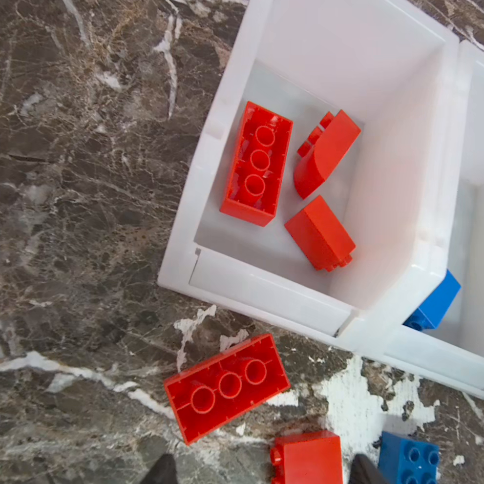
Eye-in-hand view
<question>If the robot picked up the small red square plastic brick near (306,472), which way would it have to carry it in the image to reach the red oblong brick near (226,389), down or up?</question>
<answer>up</answer>
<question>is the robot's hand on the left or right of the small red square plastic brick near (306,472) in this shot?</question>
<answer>left</answer>
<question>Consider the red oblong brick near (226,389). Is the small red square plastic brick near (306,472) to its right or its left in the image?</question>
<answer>right</answer>
